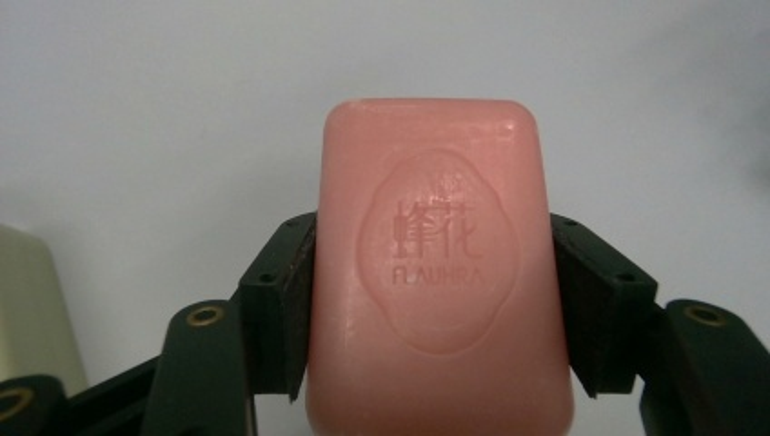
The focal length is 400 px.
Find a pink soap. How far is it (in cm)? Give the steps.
Location: (436, 273)
Edge pixels: (316, 267), (554, 267)
Size in pixels = 554 - 316 = 238 px
Actual size ≈ 4.4 cm
Depth = focal length · actual size / size in pixels = 400 · 4.4 / 238 = 7.4 cm
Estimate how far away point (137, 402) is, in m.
0.061
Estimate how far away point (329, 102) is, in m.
0.199
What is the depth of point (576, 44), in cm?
22.8
